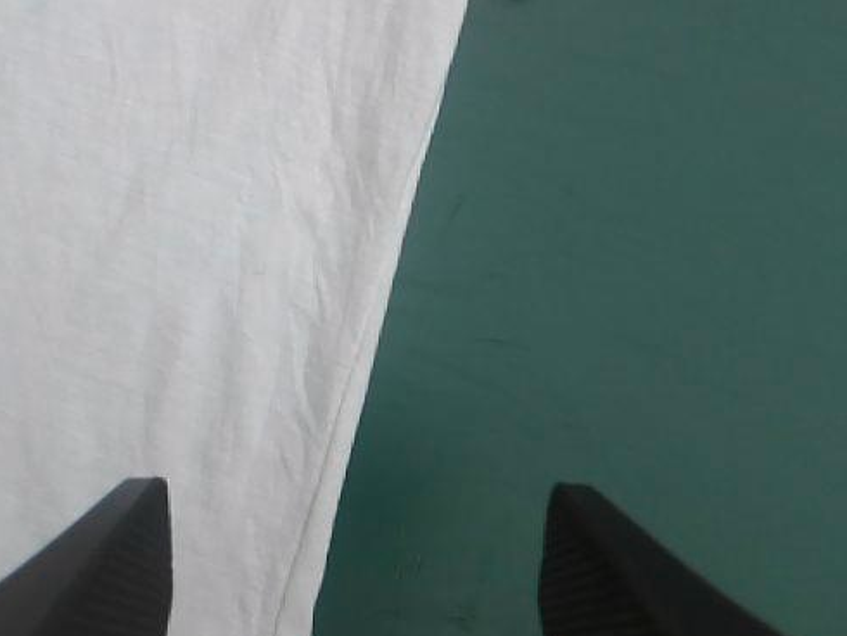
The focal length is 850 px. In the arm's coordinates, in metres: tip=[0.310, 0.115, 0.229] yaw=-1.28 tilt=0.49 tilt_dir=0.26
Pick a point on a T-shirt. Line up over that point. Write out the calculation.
T-shirt: at (111, 254)
Spot straight below the gripper: (341, 477)
Error right in the image ≈ -0.074 m
Error up in the image ≈ 0.067 m
Image right, in the arm's axes = (cos(yaw), sin(yaw)) = (cos(-1.28), sin(-1.28)) = (0.287, -0.958)
Image up, in the arm's axes = (-sin(yaw), cos(yaw)) = (0.958, 0.287)
Move = error right × image right + error up × image up = -0.074 × (0.287, -0.958) + 0.067 × (0.958, 0.287) = (0.043, 0.090) m
New position = tip + move = (0.310, 0.115) + (0.043, 0.090) = (0.353, 0.205) m
Distance to move = √(0.043² + 0.090²) = 0.100 m
Already lined up (within 0.02 m)? 0.100 ≥ 0.02, so no
